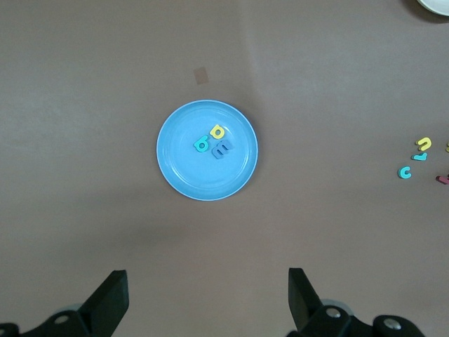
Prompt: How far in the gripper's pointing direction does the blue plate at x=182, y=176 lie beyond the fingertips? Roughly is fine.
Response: 16 in forward.

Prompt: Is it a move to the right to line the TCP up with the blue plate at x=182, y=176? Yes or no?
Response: No

